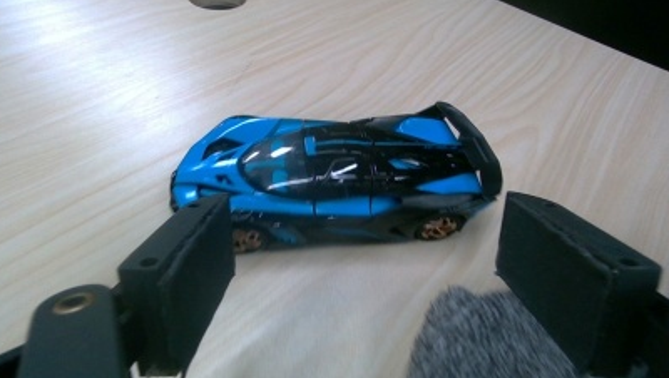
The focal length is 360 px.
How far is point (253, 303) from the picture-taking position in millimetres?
147

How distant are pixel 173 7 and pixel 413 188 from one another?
259mm

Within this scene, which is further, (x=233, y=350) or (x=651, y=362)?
(x=233, y=350)

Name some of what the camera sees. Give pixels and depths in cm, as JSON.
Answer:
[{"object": "cloth", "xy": [485, 342], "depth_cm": 14.7}]

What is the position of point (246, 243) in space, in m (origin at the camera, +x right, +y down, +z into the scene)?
(-0.037, 0.023, 0.154)

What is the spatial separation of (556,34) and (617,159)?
0.180 m

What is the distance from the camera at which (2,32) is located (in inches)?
9.54

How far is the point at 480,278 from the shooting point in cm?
16.8

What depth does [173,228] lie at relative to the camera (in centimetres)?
7.8

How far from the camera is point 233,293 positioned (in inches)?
5.84

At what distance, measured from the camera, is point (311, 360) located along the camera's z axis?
5.34 inches

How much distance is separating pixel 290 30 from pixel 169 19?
9.4cm

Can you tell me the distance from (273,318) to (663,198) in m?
0.242

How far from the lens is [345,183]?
0.156 m

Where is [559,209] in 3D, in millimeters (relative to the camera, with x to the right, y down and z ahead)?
(53, 5, 87)

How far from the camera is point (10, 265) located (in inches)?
5.65

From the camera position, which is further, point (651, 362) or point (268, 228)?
point (268, 228)

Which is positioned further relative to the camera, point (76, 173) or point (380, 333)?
point (76, 173)
